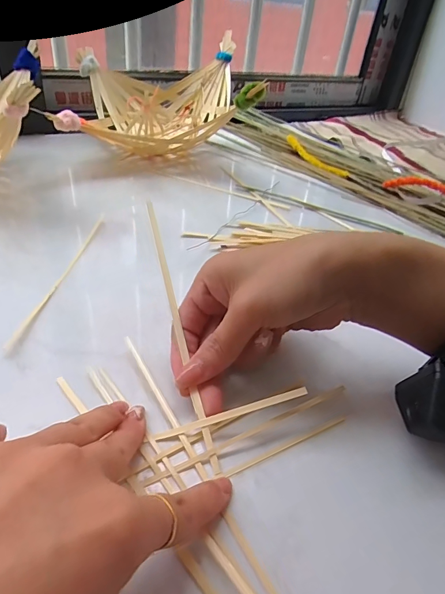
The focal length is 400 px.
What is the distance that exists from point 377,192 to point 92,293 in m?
0.349

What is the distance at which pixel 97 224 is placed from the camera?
1.164ft

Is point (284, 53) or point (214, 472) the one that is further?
point (284, 53)

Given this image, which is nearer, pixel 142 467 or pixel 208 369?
pixel 142 467

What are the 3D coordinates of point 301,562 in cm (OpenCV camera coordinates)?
(3.2, 10.9, 16.4)

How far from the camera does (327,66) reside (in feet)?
2.576

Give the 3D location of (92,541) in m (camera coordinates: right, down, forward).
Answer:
(-0.033, 0.061, 0.101)

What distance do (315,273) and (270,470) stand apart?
0.097 meters

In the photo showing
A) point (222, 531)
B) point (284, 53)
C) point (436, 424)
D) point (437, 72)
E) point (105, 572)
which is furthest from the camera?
point (437, 72)

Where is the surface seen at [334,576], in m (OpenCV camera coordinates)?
(0.045, 0.113, 0.162)

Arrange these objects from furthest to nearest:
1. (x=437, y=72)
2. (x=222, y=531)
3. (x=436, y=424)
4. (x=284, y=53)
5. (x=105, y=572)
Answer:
(x=437, y=72), (x=284, y=53), (x=436, y=424), (x=222, y=531), (x=105, y=572)

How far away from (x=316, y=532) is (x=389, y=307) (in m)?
0.109

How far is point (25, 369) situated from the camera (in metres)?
0.227

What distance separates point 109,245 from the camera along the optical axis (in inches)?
12.89

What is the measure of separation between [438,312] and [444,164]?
0.488 metres

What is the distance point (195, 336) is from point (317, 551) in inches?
4.66

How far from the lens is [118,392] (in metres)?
0.218

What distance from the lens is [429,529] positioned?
17.9 cm

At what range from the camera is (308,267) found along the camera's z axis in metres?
0.190

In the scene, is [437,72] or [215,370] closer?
[215,370]

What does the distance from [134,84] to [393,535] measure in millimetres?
580

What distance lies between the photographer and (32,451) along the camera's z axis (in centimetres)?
11.8

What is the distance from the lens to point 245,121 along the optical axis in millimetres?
620
